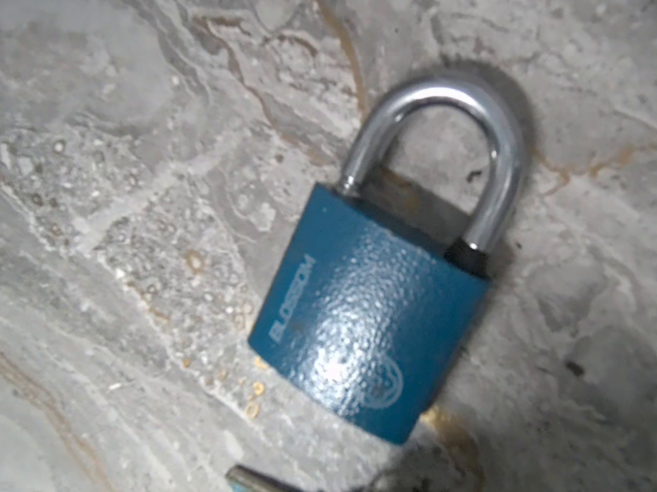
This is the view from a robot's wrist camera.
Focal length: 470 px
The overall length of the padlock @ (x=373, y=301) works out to 6.3 cm.
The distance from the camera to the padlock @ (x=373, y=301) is 8.5 cm.
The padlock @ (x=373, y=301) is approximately 3.6 cm in width.
